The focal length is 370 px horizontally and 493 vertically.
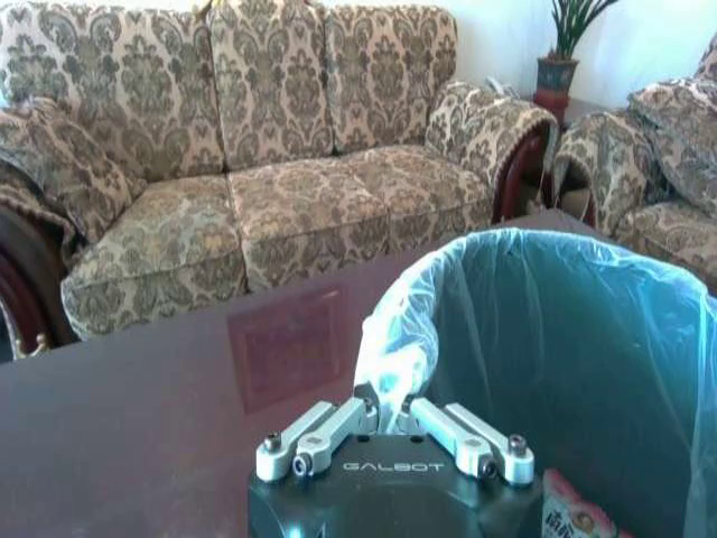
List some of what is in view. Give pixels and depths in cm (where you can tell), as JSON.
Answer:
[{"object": "bin", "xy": [538, 335], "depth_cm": 32.4}, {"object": "red packet", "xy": [577, 518]}]

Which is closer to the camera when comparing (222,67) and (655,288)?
(655,288)

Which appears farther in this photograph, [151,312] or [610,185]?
[610,185]

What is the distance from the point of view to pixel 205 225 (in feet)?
4.181

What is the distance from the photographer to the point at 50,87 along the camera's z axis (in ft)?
4.527

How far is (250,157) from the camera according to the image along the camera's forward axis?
5.609 ft

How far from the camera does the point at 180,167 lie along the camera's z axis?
160.1 centimetres

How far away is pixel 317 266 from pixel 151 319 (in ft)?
1.844

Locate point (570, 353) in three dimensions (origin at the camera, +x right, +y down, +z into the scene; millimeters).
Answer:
(180, 53, 313)

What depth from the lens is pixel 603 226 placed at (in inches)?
58.77

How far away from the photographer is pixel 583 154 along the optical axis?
1.495 m

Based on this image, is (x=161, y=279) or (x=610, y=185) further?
(x=610, y=185)

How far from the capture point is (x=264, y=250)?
1279 mm

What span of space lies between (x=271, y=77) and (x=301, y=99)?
155 mm

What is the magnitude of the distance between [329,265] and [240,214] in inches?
14.44

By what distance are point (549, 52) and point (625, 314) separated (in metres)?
2.903

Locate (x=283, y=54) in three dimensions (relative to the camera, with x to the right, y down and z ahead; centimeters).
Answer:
(-36.6, -76.3, 169.8)

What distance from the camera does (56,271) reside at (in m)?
1.112
